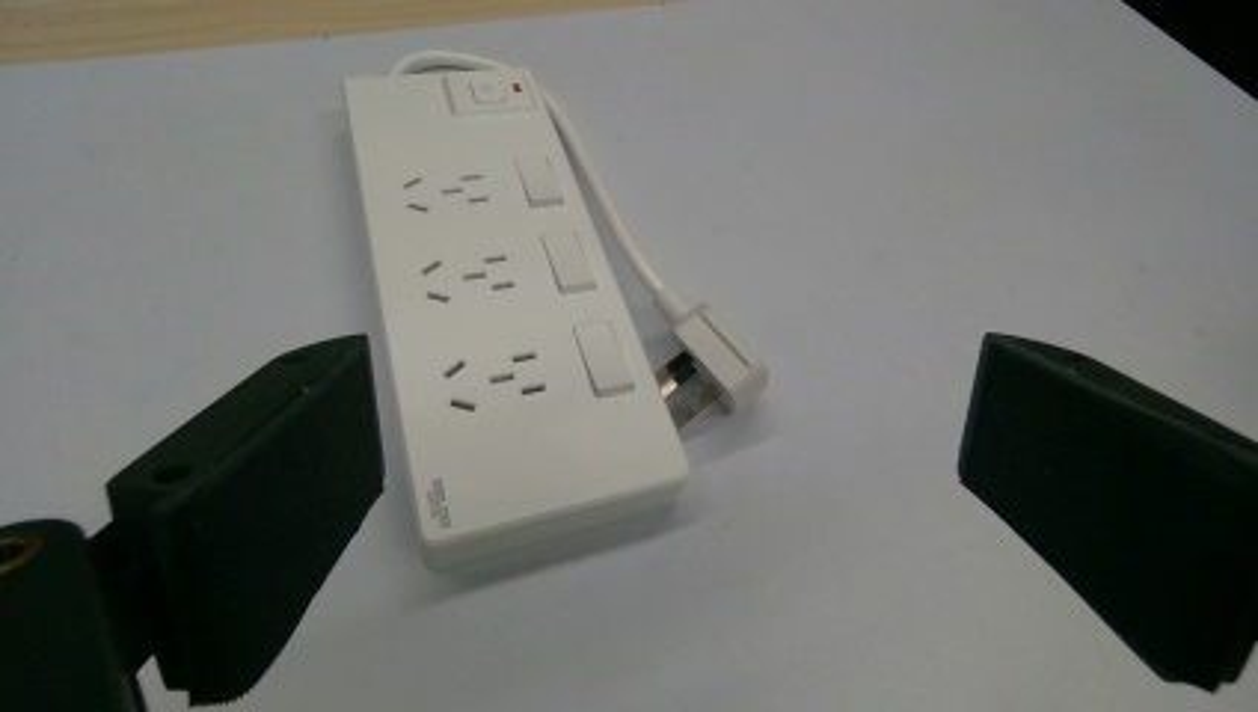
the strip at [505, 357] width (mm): 82
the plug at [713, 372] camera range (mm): 220
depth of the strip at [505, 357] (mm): 217
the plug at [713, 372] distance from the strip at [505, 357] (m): 0.07
